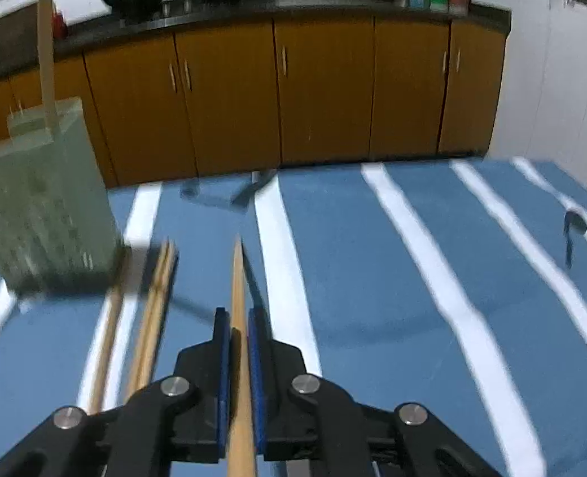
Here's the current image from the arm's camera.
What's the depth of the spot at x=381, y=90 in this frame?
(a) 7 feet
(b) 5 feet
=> b
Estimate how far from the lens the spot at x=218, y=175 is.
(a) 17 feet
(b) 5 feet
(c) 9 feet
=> b
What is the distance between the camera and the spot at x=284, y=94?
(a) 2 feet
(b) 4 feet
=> b
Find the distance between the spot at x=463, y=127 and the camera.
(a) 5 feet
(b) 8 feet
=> a
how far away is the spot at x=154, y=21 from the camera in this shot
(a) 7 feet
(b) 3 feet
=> b
